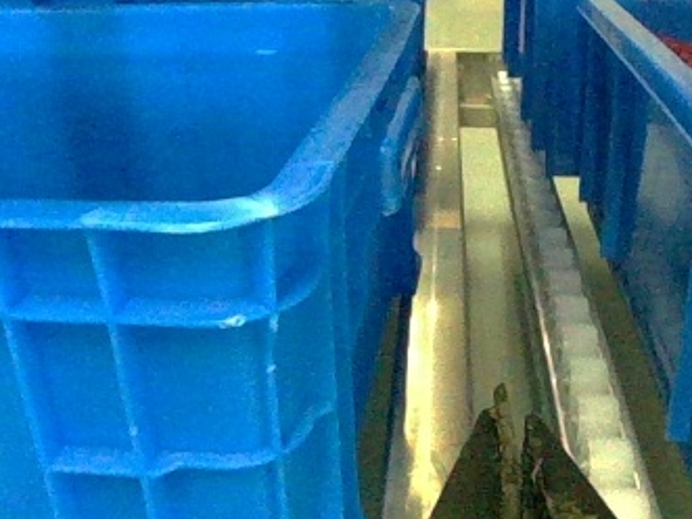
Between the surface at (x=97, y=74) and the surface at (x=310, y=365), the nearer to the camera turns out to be the surface at (x=310, y=365).
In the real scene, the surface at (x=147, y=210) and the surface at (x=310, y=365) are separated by 0.072 meters, point to point.
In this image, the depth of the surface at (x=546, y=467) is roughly 0.086 meters.
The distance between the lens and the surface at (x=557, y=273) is 0.559 meters.
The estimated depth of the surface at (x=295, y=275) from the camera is 0.222 meters.
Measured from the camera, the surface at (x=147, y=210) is 0.203 meters away.
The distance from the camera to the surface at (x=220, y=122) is 0.534 meters.
